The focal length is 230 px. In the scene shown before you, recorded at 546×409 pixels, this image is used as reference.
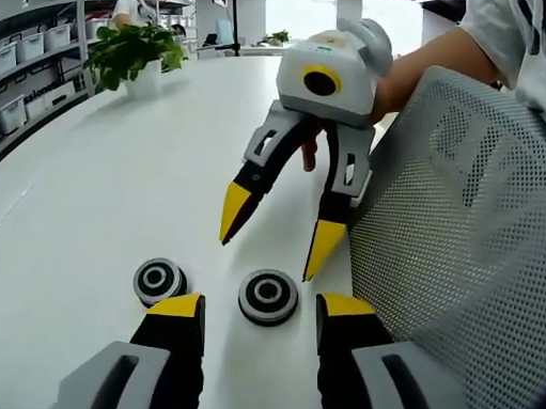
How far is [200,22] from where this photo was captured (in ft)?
12.217

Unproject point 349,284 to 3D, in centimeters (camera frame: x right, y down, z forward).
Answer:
(6.5, 6.9, 17.7)

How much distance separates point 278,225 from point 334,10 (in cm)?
564.4

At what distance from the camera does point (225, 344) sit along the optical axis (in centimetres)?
13.7

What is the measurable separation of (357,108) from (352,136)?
0.032 metres

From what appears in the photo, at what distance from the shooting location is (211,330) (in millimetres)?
144

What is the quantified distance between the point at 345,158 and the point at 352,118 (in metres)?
0.032

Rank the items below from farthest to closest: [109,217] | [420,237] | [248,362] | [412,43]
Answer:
1. [412,43]
2. [109,217]
3. [420,237]
4. [248,362]

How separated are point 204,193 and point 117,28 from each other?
0.761 meters

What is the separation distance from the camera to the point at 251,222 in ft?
0.743

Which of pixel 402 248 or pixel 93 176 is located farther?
pixel 93 176

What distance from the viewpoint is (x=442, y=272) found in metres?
0.134

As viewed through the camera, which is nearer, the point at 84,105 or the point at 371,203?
the point at 371,203

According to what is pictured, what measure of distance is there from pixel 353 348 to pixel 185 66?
1602mm

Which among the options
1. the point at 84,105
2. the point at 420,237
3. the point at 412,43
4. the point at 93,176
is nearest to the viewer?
the point at 420,237

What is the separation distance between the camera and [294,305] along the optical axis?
0.152m

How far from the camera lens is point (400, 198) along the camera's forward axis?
205mm

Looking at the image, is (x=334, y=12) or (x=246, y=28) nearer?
(x=334, y=12)

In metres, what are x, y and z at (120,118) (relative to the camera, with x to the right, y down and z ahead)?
(-0.424, -0.235, 0.490)

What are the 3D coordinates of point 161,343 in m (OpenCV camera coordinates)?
(-0.040, 0.051, 0.064)

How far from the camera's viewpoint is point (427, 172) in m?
0.176

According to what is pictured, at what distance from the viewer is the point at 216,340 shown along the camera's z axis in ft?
0.455

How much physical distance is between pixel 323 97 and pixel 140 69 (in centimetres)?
71.0
